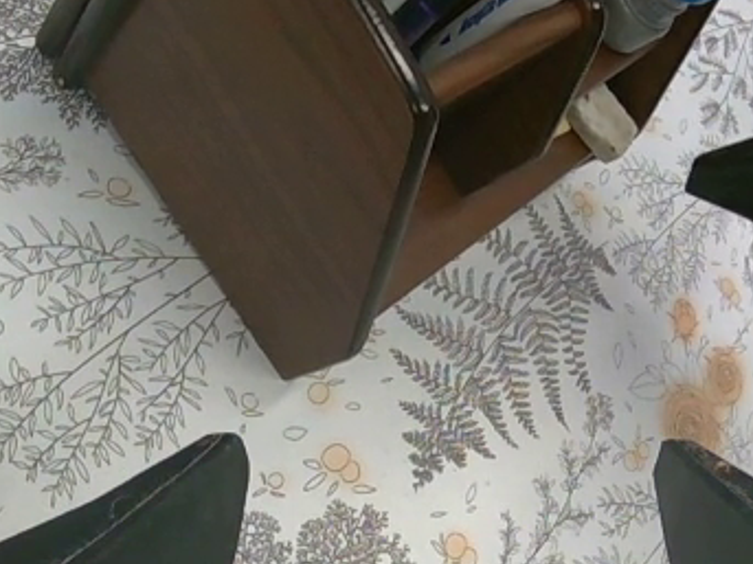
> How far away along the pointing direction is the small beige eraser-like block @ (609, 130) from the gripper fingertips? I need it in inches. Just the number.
8.2
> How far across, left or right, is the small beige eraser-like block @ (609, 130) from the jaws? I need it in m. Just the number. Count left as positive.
-0.061
